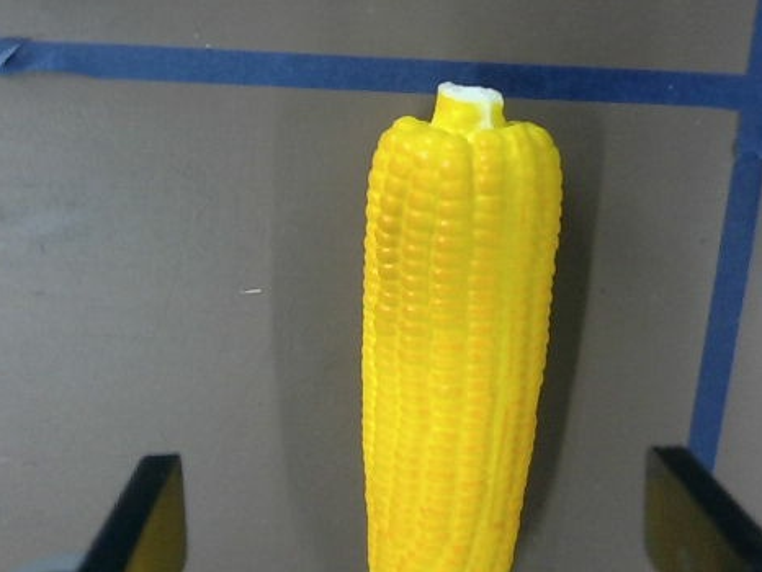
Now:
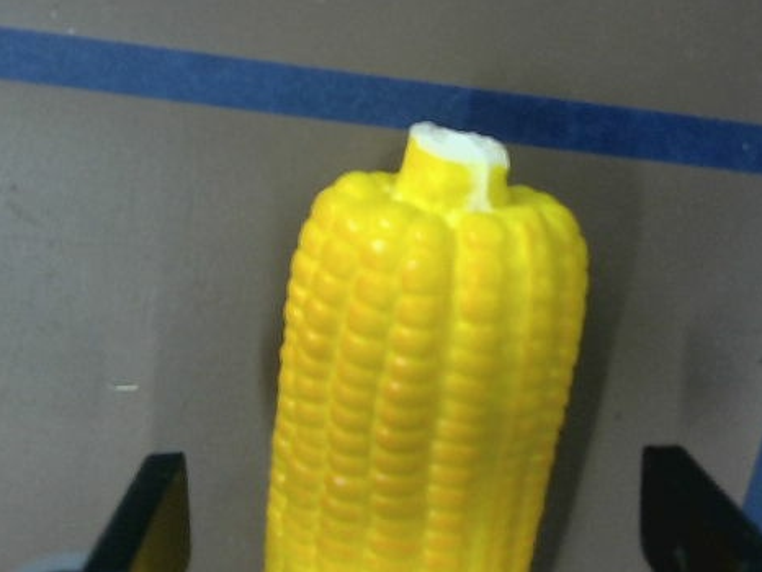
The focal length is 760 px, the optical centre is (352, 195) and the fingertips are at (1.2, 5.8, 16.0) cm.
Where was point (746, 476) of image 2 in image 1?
[702, 330]
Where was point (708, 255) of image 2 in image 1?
[653, 166]
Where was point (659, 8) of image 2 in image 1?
out of view
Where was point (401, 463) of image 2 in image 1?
[451, 289]
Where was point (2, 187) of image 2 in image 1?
[165, 155]
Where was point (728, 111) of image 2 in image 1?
[655, 64]
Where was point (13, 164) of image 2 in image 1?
[172, 139]
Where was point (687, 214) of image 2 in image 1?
[635, 138]
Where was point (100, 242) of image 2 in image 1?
[232, 189]
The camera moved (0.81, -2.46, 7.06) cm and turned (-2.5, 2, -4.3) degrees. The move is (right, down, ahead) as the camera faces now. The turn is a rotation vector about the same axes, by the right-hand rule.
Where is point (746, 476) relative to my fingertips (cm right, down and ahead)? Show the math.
Same point in image 1: (702, 330)
Lens distortion: small
Without the rotation = (702, 330) rotated by (2.5, -2, 4.3) degrees = (658, 319)
Disparity in y = 319 - 476 = -157 px
Pixels from centre = 319 - 195 = 124 px
Depth = (focal length * move down - pixels from centre * move ahead) / disparity = (760 * (-2.46) - 124 * 7.06) / (-157) = (-1869.6 - 875.44) / (-157) = -2745.04 / (-157) = 17.5 cm
Right of the camera = (x - centre x) * depth / focal length = (746 - 352) * 17.5 / 760 = 9.1 cm
Down from the camera = (y - centre y) * depth / focal length = (476 - 195) * 17.5 / 760 = 6.5 cm
From the fingertips = (right, down, depth) - fingertips = (9.1, 6.5, 17.5) - (1.2, 5.8, 16.0) = (7.9, 0.7, 1.5) cm
Between the fingers? no
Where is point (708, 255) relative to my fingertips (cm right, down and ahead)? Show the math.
Same point in image 1: (653, 166)
Lens distortion: small
Without the rotation = (653, 166) rotated by (2.5, -2, 4.3) degrees = (626, 155)
Disparity in y = 155 - 255 = -100 px
Pixels from centre = 155 - 195 = -40 px
Depth = (focal length * move down - pixels from centre * move ahead) / disparity = (760 * (-2.46) - (-40) * 7.06) / (-100) = (-1869.6 - (-282.4)) / (-100) = -1587.2 / (-100) = 15.9 cm
Right of the camera = (x - centre x) * depth / focal length = (708 - 352) * 15.9 / 760 = 7.4 cm
Down from the camera = (y - centre y) * depth / focal length = (255 - 195) * 15.9 / 760 = 1.3 cm
From the fingertips = (right, down, depth) - fingertips = (7.4, 1.3, 15.9) - (1.2, 5.8, 16.0) = (6.2, -4.5, -0.1) cm
Between the fingers? no
